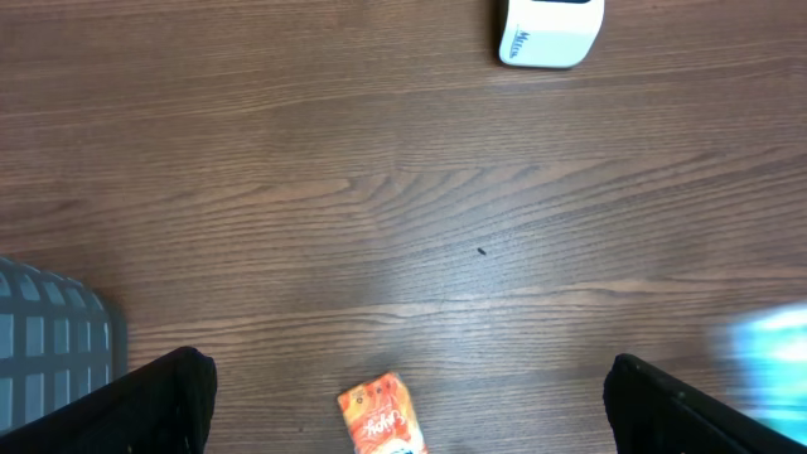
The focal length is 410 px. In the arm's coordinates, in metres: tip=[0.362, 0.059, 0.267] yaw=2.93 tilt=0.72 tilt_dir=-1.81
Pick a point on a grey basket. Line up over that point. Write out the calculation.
Grey basket: at (63, 328)
Where the gripper would land: (394, 347)
Offset right in the picture ~ -0.215 m
Offset up in the picture ~ 0.010 m
Picture right, in the arm's axes = (cos(yaw), sin(yaw)) = (cos(2.93), sin(2.93)) = (-0.978, 0.210)
Picture up, in the arm's axes = (-sin(yaw), cos(yaw)) = (-0.210, -0.978)
Move = offset right * picture right + offset up * picture up = -0.215 * (-0.978, 0.210) + 0.010 * (-0.210, -0.978) = (0.208, -0.055) m
New position = tip + move = (0.362, 0.059) + (0.208, -0.055) = (0.570, 0.004) m
Length of the move = sqrt(0.208**2 + (-0.055)**2) = 0.215 m
Lined up to begin with (within 0.02 m)? 0.215 >= 0.02, so no
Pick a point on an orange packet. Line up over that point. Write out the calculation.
Orange packet: at (376, 404)
Where the gripper would land: (394, 347)
Offset right in the picture ~ -0.014 m
Offset up in the picture ~ -0.042 m
Picture right, in the arm's axes = (cos(yaw), sin(yaw)) = (cos(2.93), sin(2.93)) = (-0.978, 0.210)
Picture up, in the arm's axes = (-sin(yaw), cos(yaw)) = (-0.210, -0.978)
Move = offset right * picture right + offset up * picture up = -0.014 * (-0.978, 0.210) + (-0.042) * (-0.210, -0.978) = (0.023, 0.038) m
New position = tip + move = (0.362, 0.059) + (0.023, 0.038) = (0.385, 0.097) m
Length of the move = sqrt(0.023**2 + 0.038**2) = 0.044 m
Lined up to begin with (within 0.02 m)? 0.044 >= 0.02, so no
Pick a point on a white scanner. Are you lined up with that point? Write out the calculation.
White scanner: at (550, 27)
Where the gripper would land: (394, 347)
Offset right in the picture ~ 0.139 m
Offset up in the picture ~ 0.291 m
Picture right, in the arm's axes = (cos(yaw), sin(yaw)) = (cos(2.93), sin(2.93)) = (-0.978, 0.210)
Picture up, in the arm's axes = (-sin(yaw), cos(yaw)) = (-0.210, -0.978)
Move = offset right * picture right + offset up * picture up = 0.139 * (-0.978, 0.210) + 0.291 * (-0.210, -0.978) = (-0.197, -0.255) m
New position = tip + move = (0.362, 0.059) + (-0.197, -0.255) = (0.165, -0.196) m
Length of the move = sqrt((-0.197)**2 + (-0.255)**2) = 0.322 m
Lined up (within 0.02 m)? 0.322 >= 0.02, so no
